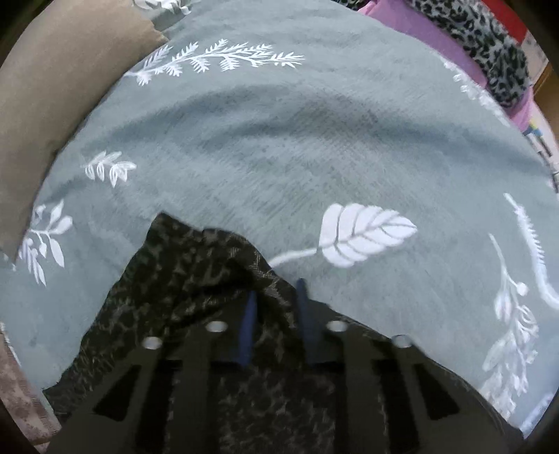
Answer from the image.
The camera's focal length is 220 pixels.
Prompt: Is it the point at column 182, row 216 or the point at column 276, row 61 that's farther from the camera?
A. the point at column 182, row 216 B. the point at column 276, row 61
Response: B.

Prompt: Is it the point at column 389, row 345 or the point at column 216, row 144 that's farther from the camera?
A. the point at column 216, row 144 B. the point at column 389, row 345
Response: A.

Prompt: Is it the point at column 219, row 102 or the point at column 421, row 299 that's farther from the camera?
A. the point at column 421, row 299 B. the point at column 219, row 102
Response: B.

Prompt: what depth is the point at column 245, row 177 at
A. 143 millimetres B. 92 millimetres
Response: A.

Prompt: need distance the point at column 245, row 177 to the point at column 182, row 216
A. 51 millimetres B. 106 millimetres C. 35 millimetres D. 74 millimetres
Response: A.

